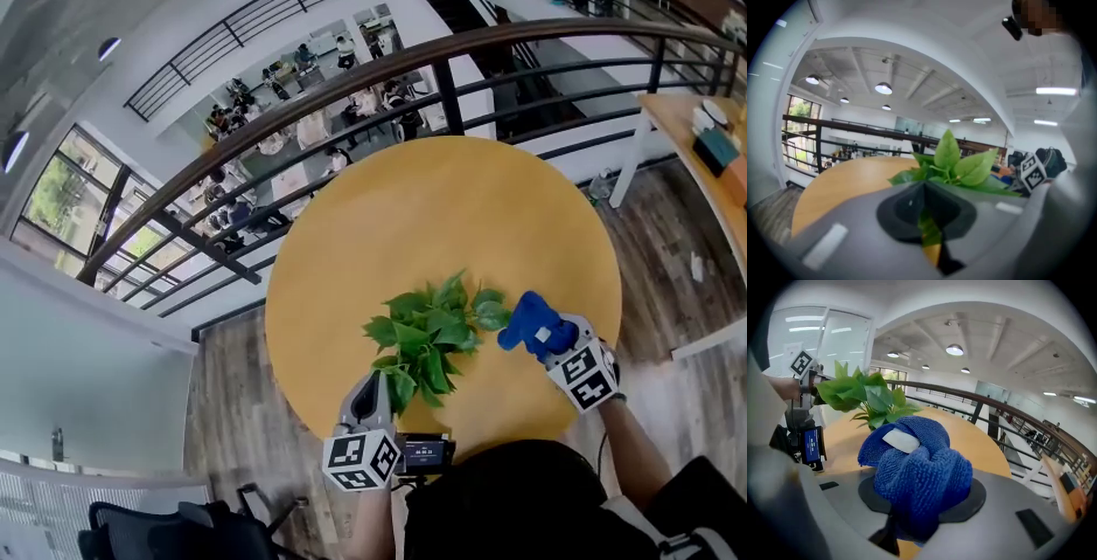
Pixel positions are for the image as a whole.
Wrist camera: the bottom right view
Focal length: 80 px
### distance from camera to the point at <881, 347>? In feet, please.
11.3 feet.

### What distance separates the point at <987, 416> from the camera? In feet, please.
10.7 feet.

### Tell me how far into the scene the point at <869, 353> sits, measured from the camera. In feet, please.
4.1 feet.

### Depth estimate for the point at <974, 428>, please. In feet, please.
1.9 feet.

